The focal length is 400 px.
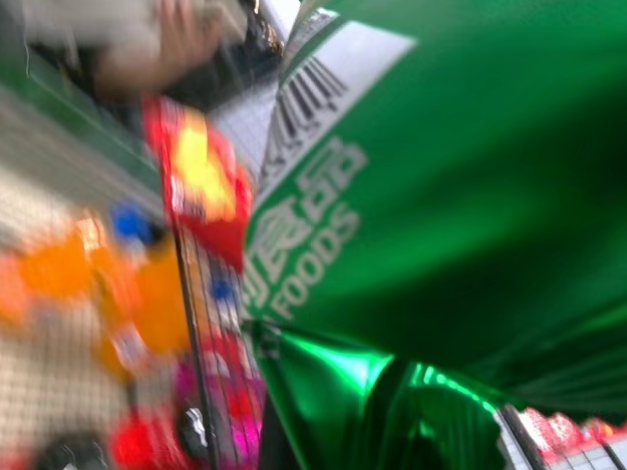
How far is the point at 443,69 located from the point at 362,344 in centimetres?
4.2

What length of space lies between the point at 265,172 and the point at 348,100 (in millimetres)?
22

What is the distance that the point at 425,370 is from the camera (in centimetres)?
6.2

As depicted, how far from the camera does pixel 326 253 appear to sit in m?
0.064

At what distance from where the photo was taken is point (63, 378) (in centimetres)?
35.4

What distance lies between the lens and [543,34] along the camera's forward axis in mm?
48

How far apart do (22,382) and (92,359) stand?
7.2 centimetres

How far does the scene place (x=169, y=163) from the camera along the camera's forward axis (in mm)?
249

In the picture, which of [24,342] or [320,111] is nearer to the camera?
[320,111]

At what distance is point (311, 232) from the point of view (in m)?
0.063

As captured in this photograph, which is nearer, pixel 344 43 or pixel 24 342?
pixel 344 43

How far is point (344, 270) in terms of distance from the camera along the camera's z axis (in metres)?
0.063

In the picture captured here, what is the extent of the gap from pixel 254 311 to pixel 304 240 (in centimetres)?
1.8

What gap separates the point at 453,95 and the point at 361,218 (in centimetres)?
2.2

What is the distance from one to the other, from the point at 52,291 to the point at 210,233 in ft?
0.496

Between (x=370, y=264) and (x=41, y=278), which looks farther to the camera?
(x=41, y=278)

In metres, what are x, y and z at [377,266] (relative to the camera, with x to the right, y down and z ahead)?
(0.010, 0.005, 0.060)

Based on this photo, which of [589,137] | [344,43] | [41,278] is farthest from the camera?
[41,278]

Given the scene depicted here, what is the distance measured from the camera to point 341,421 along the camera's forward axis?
61 millimetres

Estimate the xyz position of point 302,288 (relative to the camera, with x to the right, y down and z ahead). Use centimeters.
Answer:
(-0.2, 0.9, 6.6)

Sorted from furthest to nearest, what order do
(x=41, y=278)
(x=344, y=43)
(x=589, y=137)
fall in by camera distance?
(x=41, y=278)
(x=344, y=43)
(x=589, y=137)

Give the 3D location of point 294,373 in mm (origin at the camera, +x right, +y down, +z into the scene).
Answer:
(-3, 23, 66)

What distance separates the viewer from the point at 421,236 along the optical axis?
56 mm
